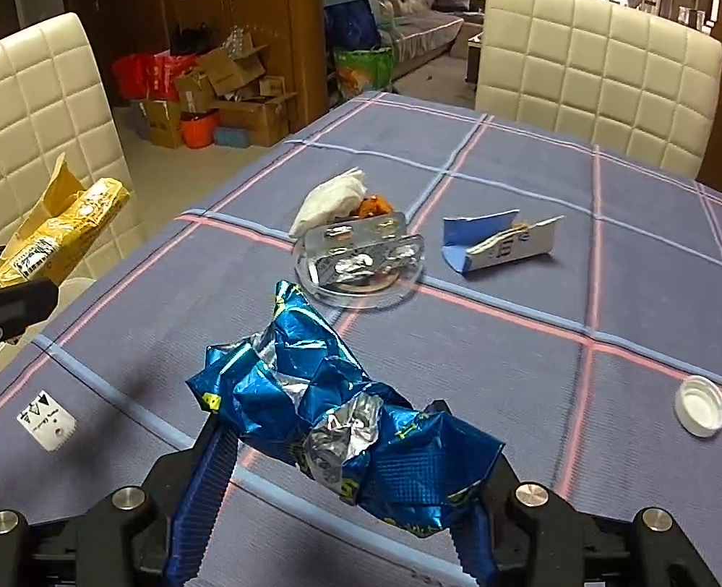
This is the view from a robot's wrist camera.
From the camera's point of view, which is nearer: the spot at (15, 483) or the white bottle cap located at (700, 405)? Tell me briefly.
The spot at (15, 483) is the nearer one.
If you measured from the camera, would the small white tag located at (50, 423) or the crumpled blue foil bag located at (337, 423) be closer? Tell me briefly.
the crumpled blue foil bag
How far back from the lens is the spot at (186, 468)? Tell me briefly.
I'd say 84 mm.
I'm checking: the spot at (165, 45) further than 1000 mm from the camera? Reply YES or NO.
YES
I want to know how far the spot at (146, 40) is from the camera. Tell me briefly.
It's about 2251 mm away.
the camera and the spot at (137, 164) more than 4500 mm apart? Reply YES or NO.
NO
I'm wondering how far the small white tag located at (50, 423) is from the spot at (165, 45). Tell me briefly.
About 2708 mm apart.
